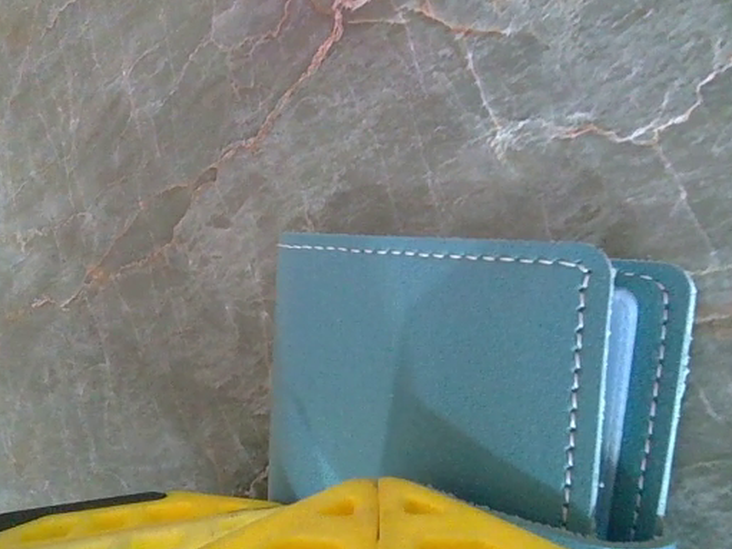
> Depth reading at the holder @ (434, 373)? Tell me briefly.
Approximately 0.094 m.
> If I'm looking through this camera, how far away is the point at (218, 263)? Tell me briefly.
Estimated at 0.157 m.
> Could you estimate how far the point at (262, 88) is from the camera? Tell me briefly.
Maybe 0.147 m.
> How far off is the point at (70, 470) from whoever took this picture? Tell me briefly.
About 0.205 m.
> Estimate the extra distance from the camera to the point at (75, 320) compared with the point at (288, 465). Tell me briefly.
The gap is 0.086 m.
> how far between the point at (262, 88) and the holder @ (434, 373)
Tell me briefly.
Approximately 0.092 m.
